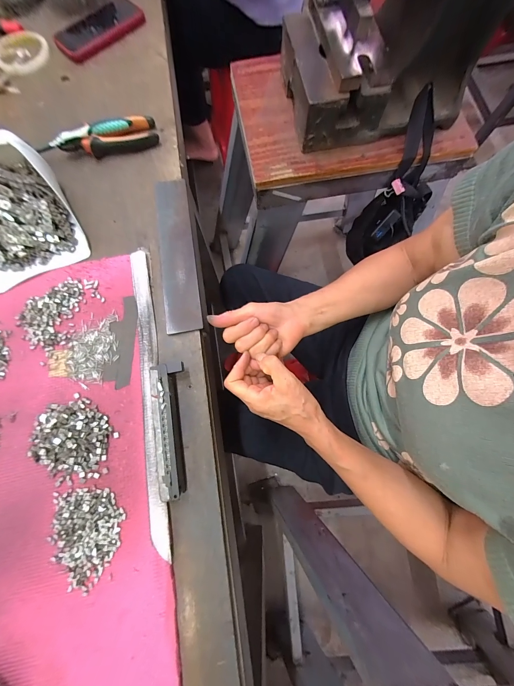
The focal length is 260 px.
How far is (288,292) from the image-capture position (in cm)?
58.3

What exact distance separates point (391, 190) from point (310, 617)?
3.935 feet

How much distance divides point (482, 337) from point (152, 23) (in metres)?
0.776

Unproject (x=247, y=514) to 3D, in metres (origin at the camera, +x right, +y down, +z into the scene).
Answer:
(-0.033, 0.605, 0.914)

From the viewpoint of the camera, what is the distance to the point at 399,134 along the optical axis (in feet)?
1.498

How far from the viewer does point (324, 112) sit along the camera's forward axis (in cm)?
40.3

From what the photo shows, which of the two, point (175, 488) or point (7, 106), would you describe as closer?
point (175, 488)

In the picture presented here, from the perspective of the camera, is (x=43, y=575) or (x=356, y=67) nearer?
(x=43, y=575)

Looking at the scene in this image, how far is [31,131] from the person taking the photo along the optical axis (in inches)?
17.94

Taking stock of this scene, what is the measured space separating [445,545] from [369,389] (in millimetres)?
181

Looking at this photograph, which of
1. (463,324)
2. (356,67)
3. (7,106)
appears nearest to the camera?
(463,324)

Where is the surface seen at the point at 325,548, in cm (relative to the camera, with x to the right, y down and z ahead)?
(15.9, 47.7, 60.3)

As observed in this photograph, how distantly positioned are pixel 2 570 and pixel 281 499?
0.704m

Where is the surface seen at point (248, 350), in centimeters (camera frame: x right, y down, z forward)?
(-1.0, 0.9, 32.8)

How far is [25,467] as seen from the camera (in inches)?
12.07

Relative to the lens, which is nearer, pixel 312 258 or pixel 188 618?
pixel 188 618

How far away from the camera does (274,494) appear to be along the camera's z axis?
2.900 feet

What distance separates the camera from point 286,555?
0.742m

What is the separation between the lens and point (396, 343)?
0.295 metres

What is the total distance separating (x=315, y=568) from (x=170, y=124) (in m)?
0.898

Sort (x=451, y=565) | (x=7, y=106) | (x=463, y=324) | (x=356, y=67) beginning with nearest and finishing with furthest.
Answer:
(x=463, y=324)
(x=451, y=565)
(x=356, y=67)
(x=7, y=106)

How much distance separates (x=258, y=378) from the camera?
35.1 centimetres

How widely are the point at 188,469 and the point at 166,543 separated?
77 mm
